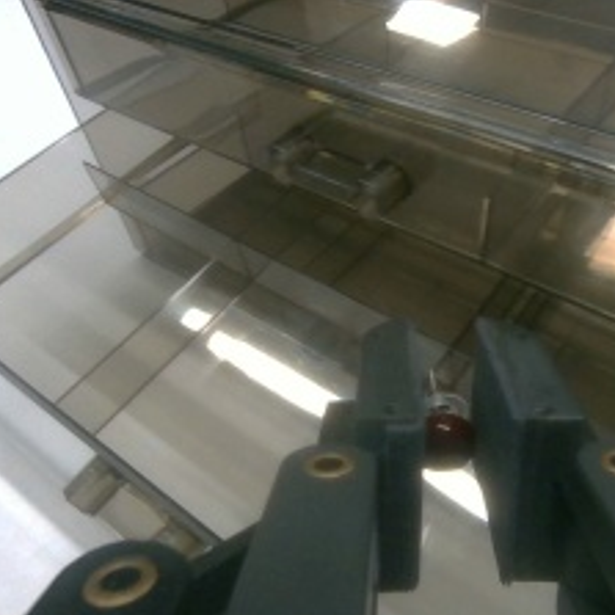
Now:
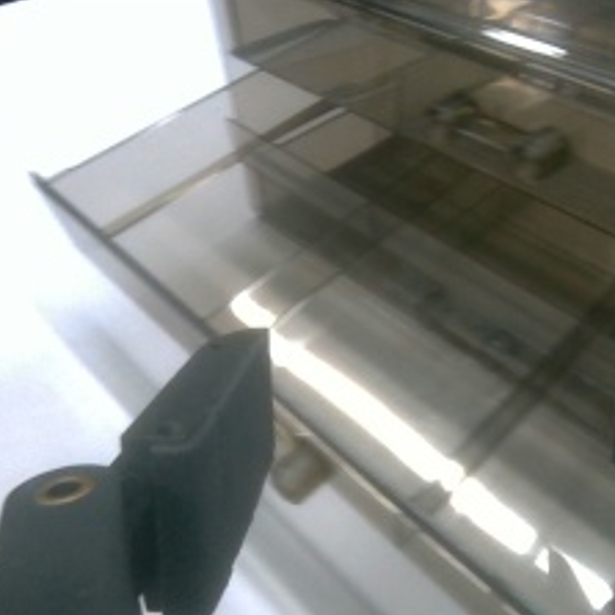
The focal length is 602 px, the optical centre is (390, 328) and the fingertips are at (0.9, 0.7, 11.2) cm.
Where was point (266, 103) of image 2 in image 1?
[121, 143]
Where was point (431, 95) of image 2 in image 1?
[274, 129]
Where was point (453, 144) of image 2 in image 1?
[299, 181]
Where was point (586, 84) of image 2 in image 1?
[412, 115]
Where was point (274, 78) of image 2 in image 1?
[123, 117]
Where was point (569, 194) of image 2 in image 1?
[419, 223]
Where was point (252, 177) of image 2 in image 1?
[124, 218]
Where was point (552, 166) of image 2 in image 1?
[398, 197]
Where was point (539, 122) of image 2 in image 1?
[376, 155]
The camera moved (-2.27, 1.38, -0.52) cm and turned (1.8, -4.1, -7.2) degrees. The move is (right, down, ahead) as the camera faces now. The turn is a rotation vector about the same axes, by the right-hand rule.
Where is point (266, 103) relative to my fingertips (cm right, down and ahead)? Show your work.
In image 1: (121, 143)
Lens distortion: small
Without the rotation = (121, 143) rotated by (-1.8, 4.1, 7.2) degrees = (196, 140)
Shift in x = 196 - 266 = -70 px
Pixels from centre = 196 - 390 = -194 px
Depth = (focal length * move right - pixels from centre * move ahead) / shift = (602 * (-2.27) - (-194) * (-0.52)) / (-70) = (-1366.54 - 100.88) / (-70) = -1467.42 / (-70) = 21.0 cm
Right of the camera = (x - centre x) * depth / focal length = (266 - 390) * 21.0 / 602 = -4.3 cm
Down from the camera = (y - centre y) * depth / focal length = (103 - 328) * 21.0 / 602 = -7.8 cm
Offset = (right, down, depth) - fingertips = (-4.3, -7.8, 21.0) - (0.9, 0.7, 11.2) = (-5.2, -8.5, 9.8) cm
Is that point where the fingertips would close? no
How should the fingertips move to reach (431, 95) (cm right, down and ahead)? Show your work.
In image 1: (274, 129)
Lens distortion: small
Without the rotation = (274, 129) rotated by (-1.8, 4.1, 7.2) degrees = (343, 142)
Shift in x = 343 - 431 = -88 px
Pixels from centre = 343 - 390 = -47 px
Depth = (focal length * move right - pixels from centre * move ahead) / shift = (602 * (-2.27) - (-47) * (-0.52)) / (-88) = (-1366.54 - 24.44) / (-88) = -1390.98 / (-88) = 15.8 cm
Right of the camera = (x - centre x) * depth / focal length = (431 - 390) * 15.8 / 602 = 1.1 cm
Down from the camera = (y - centre y) * depth / focal length = (95 - 328) * 15.8 / 602 = -6.1 cm
Offset = (right, down, depth) - fingertips = (1.1, -6.1, 15.8) - (0.9, 0.7, 11.2) = (0.2, -6.8, 4.6) cm
Is that point where the fingertips would close? no
